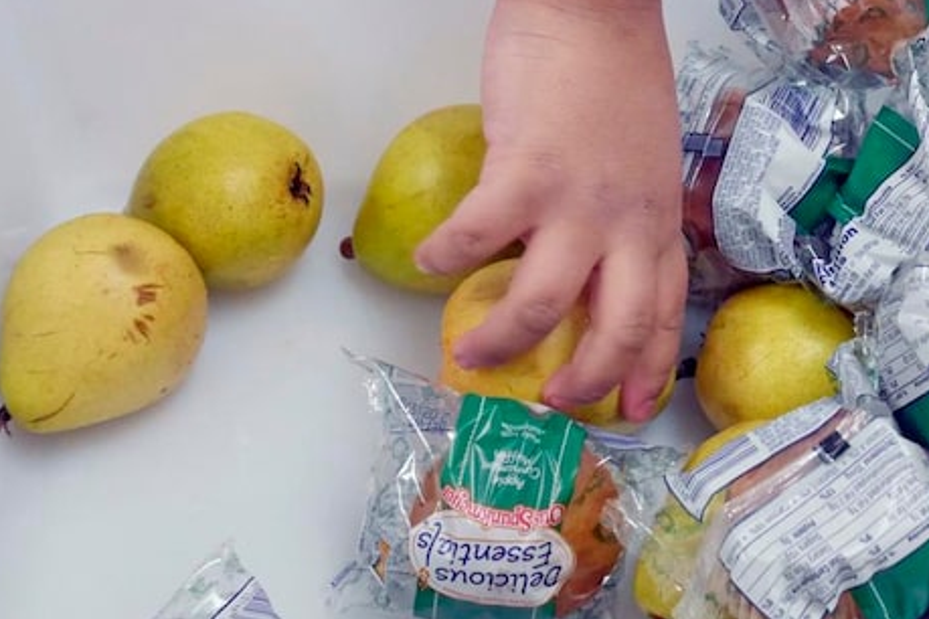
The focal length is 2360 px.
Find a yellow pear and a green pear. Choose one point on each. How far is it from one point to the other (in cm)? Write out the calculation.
Yellow pear: at (527, 363), depth ≈ 81.6 cm
Green pear: at (98, 322), depth ≈ 83.0 cm
Gap in the image plane ≈ 15.3 cm
Depth gap = 83.0 - 81.6 = 1.4 cm
Distance = √(gap in the image plane² + depth gap²) = √(15.3² + 1.4²) = 15.4 cm
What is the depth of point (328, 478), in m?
0.862
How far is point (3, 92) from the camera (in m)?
0.884
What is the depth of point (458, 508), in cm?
76.9
